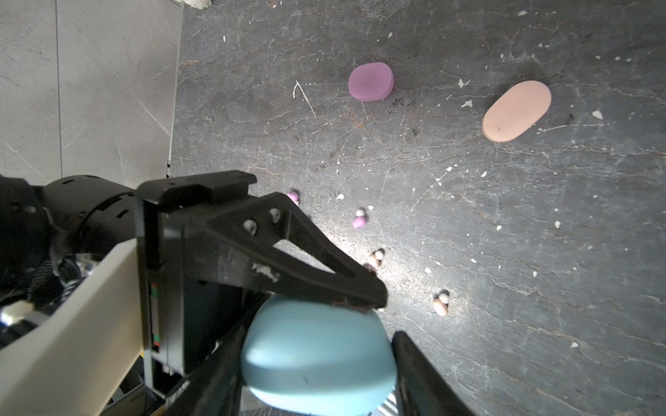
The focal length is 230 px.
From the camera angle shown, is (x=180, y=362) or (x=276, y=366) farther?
(x=180, y=362)

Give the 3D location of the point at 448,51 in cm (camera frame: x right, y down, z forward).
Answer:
(15.4, -17.7, 28.0)

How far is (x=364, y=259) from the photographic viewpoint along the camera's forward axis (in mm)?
367

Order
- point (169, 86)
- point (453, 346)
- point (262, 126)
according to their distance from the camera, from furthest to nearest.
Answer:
point (169, 86) > point (262, 126) > point (453, 346)

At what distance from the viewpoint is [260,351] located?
0.082m

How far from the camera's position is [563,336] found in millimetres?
262

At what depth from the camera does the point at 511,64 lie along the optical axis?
0.835ft

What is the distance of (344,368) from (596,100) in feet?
1.101

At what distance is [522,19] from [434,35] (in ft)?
0.277

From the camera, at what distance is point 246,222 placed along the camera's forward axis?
105 millimetres

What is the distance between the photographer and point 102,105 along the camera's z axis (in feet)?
1.711

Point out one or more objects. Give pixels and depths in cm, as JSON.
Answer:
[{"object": "peach case", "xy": [516, 109], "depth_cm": 23.8}, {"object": "purple case", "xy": [370, 81], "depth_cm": 30.5}]

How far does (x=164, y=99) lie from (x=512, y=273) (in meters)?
0.799

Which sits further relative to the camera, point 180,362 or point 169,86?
point 169,86

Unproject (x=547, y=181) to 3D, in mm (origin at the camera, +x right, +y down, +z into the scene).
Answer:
(246, -27, 252)

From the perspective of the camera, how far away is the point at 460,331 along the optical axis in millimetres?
312

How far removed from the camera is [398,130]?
12.56 inches

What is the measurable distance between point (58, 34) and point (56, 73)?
67 mm
